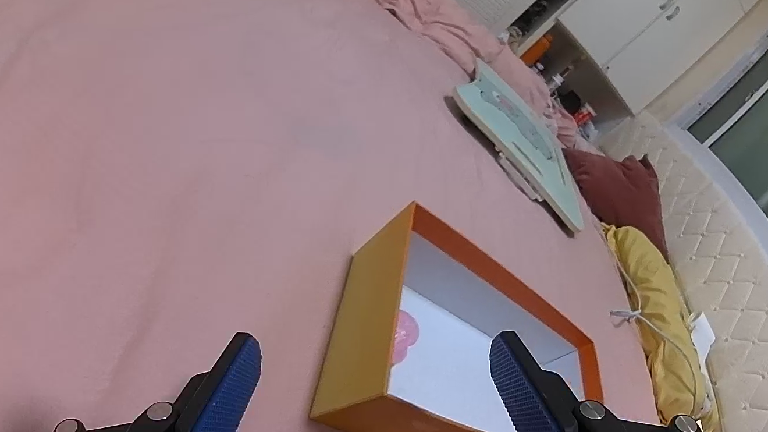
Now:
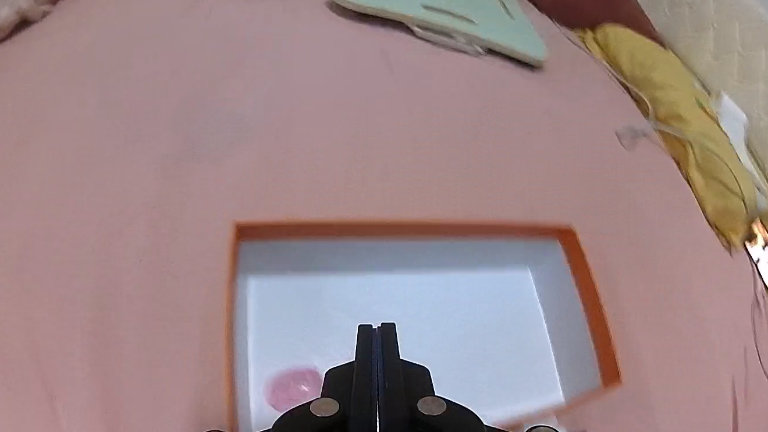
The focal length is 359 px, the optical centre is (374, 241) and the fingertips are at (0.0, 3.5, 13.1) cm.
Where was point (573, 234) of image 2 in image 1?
[592, 347]
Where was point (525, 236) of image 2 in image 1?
[558, 330]
